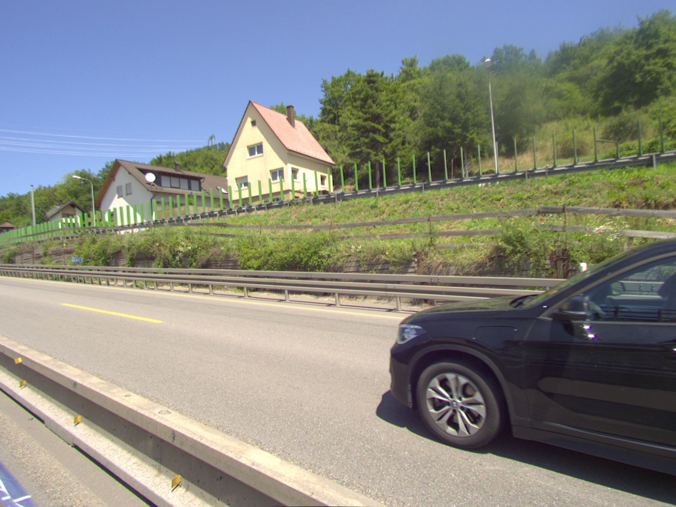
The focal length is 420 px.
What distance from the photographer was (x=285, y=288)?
12.7m

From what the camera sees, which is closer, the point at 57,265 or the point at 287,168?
the point at 57,265

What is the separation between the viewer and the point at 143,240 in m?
23.8

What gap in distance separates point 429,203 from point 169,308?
10.5 m

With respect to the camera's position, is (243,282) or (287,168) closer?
(243,282)

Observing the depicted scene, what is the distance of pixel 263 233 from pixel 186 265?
16.1 feet

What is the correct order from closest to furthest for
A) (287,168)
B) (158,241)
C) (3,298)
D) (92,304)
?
(92,304), (3,298), (158,241), (287,168)

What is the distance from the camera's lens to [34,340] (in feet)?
24.5

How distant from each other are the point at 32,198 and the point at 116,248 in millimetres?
43063

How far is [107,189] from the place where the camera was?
1992 inches

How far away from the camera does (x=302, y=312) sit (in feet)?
35.0

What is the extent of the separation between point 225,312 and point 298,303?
8.24ft

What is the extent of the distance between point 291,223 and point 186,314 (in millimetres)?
9150

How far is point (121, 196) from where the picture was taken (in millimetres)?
48945

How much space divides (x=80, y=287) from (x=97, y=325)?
14.2 m

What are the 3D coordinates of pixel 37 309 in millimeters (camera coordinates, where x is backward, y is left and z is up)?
(-12004, 8793, -1593)

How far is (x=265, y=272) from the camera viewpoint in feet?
44.8

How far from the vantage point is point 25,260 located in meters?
32.4

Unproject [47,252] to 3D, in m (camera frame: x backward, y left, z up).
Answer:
(-29.23, 20.63, 0.08)

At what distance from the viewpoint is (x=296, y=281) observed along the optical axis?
40.7ft

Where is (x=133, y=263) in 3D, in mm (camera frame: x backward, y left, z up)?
(-22097, 10920, -525)

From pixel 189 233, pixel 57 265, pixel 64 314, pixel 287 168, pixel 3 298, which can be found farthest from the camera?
pixel 287 168

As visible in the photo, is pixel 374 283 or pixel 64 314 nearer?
pixel 64 314
